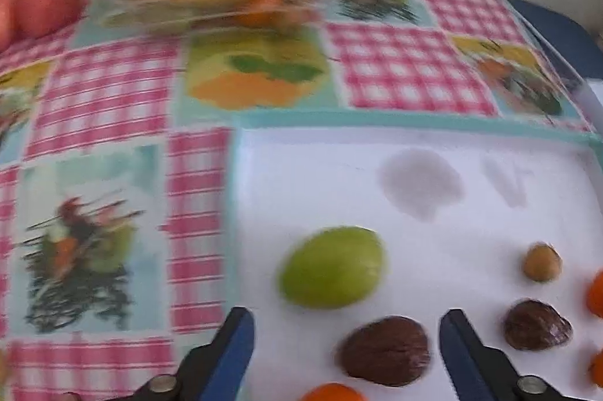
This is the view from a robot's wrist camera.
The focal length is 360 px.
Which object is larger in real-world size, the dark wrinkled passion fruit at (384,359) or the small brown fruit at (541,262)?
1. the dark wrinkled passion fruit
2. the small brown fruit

1.

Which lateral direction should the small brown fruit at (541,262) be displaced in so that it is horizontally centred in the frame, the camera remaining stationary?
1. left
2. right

1.

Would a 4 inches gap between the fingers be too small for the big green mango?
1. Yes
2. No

2.

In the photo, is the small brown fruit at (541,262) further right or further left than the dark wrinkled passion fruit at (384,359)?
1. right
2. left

1.

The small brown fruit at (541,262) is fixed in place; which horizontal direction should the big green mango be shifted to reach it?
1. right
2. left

1.

